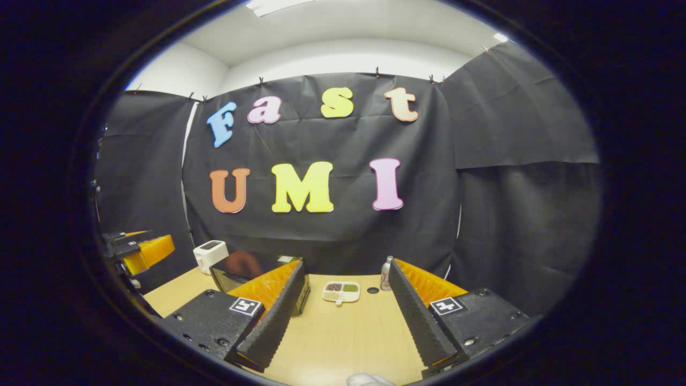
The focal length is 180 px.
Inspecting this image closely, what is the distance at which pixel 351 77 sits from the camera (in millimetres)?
836

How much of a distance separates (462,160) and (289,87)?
1.160 meters

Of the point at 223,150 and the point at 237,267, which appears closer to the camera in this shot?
the point at 237,267

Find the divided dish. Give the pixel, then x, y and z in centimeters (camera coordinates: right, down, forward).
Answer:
(341, 292), at (-1.2, 45.1, 60.2)

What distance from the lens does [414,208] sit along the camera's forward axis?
2.718 feet

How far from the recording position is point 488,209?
0.568 meters

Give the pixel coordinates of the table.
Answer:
[348, 332]

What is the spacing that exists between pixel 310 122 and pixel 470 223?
41.66 inches

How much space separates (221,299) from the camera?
61 millimetres

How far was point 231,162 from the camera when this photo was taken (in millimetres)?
861

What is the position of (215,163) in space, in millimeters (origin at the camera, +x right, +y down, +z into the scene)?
(-841, -245, 865)

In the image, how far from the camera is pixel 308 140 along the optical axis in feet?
2.828

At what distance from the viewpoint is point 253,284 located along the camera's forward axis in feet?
0.316

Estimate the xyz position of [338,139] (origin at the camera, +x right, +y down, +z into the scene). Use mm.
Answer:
(-26, -343, 853)

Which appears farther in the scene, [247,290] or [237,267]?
[237,267]

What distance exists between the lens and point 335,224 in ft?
2.823

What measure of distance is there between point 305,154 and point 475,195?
0.913 meters

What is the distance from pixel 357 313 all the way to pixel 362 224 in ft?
1.607
